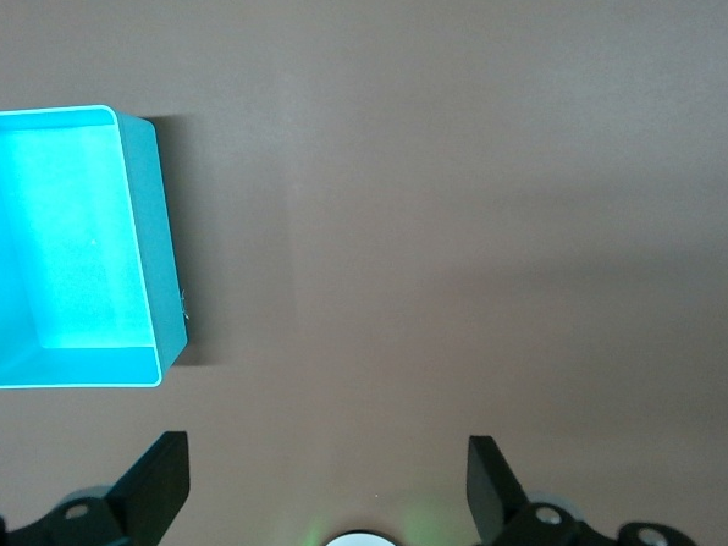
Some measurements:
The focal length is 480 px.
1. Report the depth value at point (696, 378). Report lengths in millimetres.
633
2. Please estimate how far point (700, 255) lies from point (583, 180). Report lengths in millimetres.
181
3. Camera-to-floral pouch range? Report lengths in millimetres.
can't see any floral pouch
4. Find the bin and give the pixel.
(160, 242)
